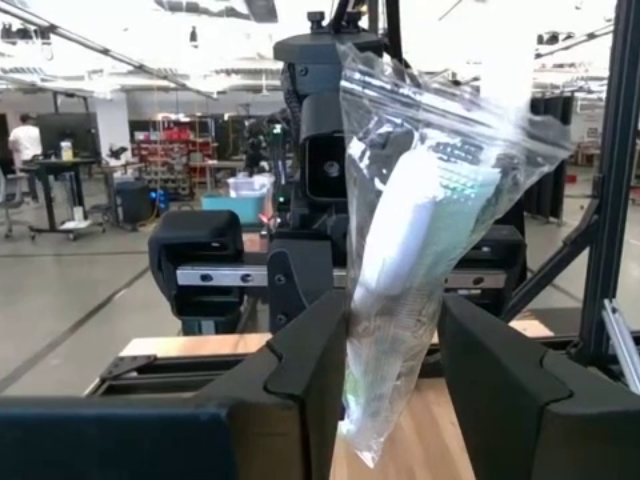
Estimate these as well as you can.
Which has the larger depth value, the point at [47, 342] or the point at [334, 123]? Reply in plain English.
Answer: The point at [47, 342] lies farther out.
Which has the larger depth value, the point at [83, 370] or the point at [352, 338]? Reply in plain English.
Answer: The point at [83, 370] lies farther out.
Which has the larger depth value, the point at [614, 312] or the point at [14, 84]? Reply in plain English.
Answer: The point at [14, 84] lies farther out.
